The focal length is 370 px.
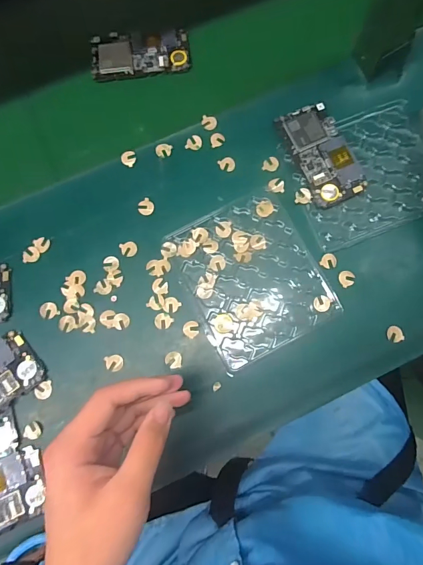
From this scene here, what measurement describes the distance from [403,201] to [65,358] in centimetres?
41.9

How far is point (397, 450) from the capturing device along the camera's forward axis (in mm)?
479

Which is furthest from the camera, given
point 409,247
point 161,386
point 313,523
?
point 409,247

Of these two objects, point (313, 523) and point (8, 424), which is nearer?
point (313, 523)

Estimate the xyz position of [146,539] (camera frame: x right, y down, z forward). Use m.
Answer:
(-0.080, 0.329, 0.491)

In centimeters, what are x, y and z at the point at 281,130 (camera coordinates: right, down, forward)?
(8.6, -18.2, 43.5)

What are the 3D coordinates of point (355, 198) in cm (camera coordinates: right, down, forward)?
(16.7, -9.7, 41.2)

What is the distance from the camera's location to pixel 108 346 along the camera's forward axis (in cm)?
42.0

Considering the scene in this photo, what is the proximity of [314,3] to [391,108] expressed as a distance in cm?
18.3

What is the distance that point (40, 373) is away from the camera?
421 mm

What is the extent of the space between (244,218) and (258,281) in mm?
76

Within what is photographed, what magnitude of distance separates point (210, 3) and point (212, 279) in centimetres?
56.9

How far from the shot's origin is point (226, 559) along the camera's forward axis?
35.0 cm

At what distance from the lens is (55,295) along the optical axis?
0.43m

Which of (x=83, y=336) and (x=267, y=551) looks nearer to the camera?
(x=267, y=551)

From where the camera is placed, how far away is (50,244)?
44.7 cm

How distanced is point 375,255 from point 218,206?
19.2cm

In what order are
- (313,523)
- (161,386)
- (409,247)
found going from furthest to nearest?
(409,247) → (313,523) → (161,386)

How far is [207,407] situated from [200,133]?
1.042ft

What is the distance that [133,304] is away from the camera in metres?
0.42

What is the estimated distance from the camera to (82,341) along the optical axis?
0.42 metres

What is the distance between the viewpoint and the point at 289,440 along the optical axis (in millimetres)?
539
